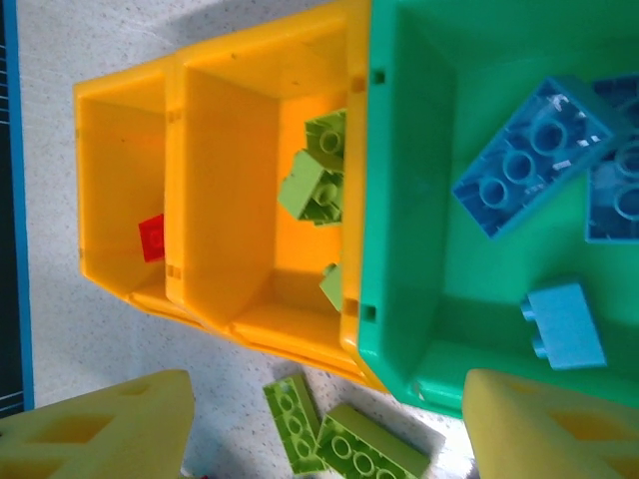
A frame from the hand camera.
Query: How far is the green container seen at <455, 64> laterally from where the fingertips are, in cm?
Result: Right 6.3 cm
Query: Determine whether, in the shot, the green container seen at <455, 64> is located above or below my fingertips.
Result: Above
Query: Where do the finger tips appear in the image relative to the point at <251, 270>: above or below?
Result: Below
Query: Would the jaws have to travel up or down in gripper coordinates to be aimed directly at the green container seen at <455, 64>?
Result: Up
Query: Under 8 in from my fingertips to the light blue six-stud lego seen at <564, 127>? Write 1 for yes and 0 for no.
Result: 1
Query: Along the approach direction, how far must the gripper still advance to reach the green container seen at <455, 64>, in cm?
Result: 14.0 cm
